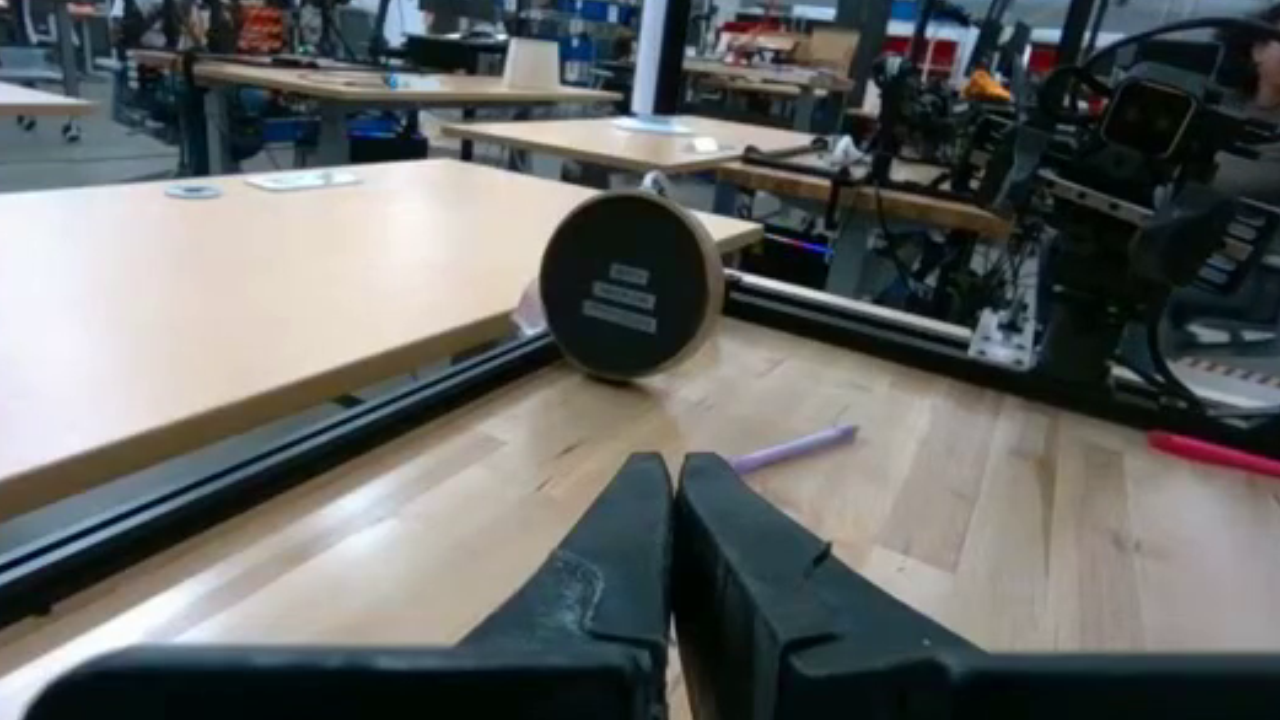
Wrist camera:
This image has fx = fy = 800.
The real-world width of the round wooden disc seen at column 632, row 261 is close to 0.14m.
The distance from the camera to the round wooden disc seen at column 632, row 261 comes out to 0.59m.
